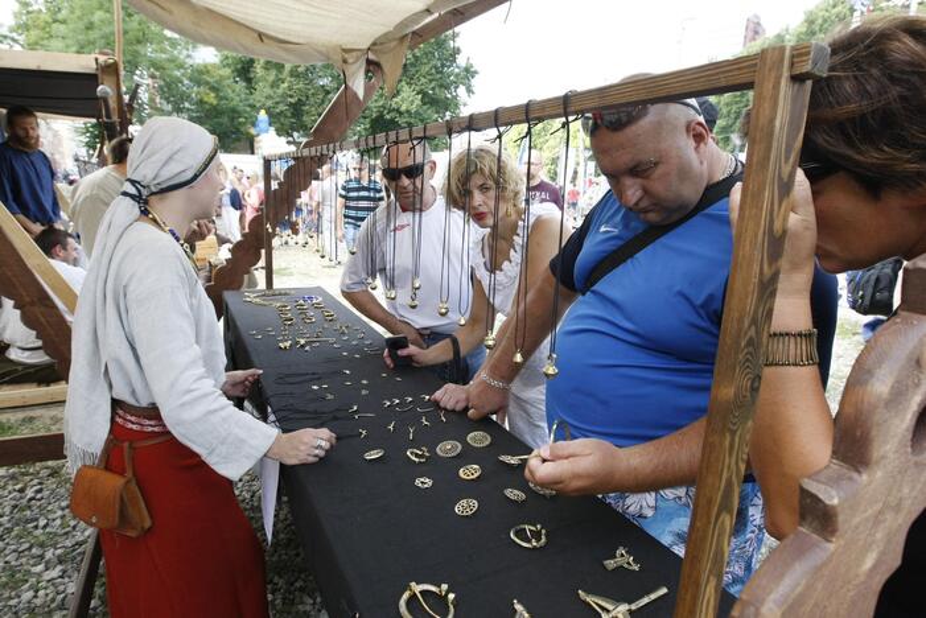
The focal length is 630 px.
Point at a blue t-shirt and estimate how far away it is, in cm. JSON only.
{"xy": [658, 355], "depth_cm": 101.0}
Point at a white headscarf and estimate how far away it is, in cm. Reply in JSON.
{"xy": [147, 176], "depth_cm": 115.9}
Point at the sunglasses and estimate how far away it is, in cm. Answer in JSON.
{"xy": [625, 116], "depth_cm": 91.6}
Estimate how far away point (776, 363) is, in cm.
56.3
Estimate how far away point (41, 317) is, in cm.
156.4
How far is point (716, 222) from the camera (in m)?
0.984
